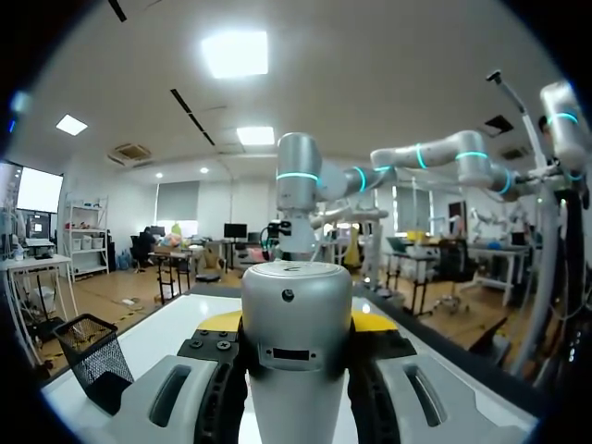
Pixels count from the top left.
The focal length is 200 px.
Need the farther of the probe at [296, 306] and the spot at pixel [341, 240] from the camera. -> the spot at pixel [341, 240]
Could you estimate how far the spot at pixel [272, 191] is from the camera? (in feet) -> 16.3ft
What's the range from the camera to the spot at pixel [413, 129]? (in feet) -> 8.3ft
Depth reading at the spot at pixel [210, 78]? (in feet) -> 5.0ft
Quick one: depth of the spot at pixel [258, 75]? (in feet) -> 5.3ft
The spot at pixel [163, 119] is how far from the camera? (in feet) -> 6.7ft
